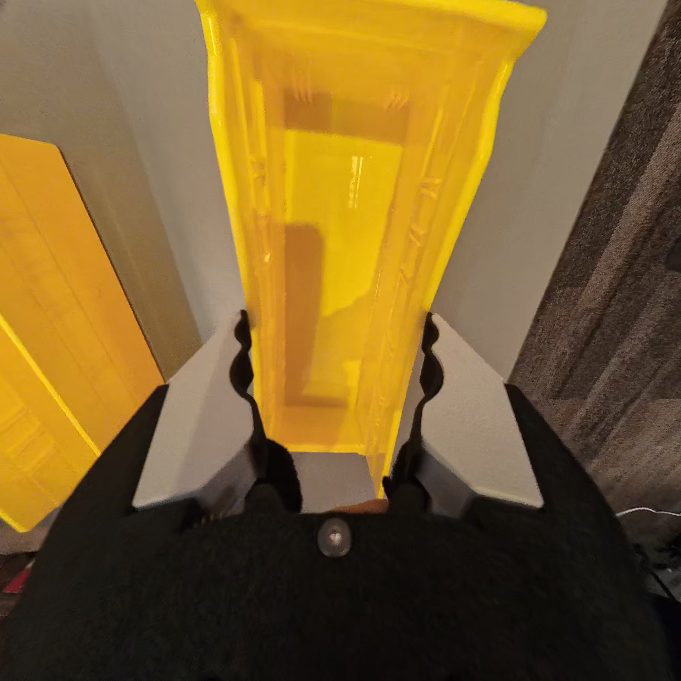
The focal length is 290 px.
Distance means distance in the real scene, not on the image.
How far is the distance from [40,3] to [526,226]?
0.332 metres

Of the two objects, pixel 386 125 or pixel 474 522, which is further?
pixel 386 125

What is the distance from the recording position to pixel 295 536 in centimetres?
5.0

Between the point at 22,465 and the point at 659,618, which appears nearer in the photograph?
the point at 22,465

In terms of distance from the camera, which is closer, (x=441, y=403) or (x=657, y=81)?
(x=441, y=403)

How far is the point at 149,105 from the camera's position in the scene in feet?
0.586

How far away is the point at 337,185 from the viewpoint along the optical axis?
0.196 m

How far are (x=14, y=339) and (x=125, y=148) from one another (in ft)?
0.447

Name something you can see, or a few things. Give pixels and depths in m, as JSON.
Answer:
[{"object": "end bin", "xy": [350, 184], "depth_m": 0.195}]

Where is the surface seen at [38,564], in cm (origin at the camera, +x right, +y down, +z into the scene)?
(-5.2, 3.9, 4.9)

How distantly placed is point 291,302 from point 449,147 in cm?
15.2

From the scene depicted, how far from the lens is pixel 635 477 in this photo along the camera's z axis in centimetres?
154.2

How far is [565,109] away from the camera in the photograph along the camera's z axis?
0.190 m

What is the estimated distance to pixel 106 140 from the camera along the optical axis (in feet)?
0.611

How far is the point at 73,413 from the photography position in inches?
6.80

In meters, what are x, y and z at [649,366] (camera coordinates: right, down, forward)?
(1.227, 0.102, 1.134)

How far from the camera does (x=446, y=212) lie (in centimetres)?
12.4

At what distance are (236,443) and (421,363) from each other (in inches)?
9.77
